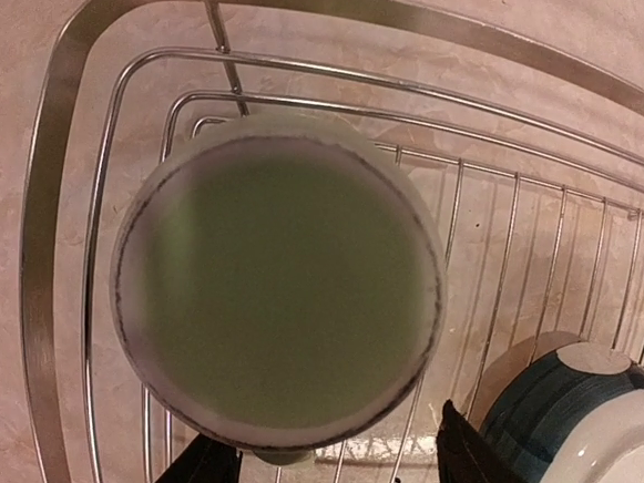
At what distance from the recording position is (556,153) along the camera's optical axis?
0.192m

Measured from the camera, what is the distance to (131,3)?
79 mm

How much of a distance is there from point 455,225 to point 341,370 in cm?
14.8

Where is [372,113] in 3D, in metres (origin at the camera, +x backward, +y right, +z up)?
(-0.186, 0.025, 0.063)

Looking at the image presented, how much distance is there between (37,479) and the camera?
0.651 feet

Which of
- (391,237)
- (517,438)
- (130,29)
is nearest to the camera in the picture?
(391,237)

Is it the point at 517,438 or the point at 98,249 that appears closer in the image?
the point at 517,438

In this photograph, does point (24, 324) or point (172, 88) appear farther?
point (172, 88)

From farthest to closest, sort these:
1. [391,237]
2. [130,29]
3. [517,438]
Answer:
[130,29]
[517,438]
[391,237]

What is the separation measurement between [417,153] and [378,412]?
150 mm

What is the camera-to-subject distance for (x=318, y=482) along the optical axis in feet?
0.670

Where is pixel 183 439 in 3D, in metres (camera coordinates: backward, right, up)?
(-0.198, -0.081, -0.115)

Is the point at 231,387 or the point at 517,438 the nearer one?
the point at 231,387

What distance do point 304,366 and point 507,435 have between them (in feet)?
0.472

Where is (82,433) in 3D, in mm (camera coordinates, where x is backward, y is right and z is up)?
(-196, -153, -122)

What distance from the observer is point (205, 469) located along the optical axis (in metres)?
0.071

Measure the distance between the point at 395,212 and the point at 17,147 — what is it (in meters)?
0.231

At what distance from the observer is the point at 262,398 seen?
0.063m

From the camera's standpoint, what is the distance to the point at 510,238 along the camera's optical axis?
19.5cm

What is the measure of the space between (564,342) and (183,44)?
10.93 inches

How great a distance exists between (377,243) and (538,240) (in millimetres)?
175

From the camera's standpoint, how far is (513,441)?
0.146 meters

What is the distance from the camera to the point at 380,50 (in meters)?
0.183
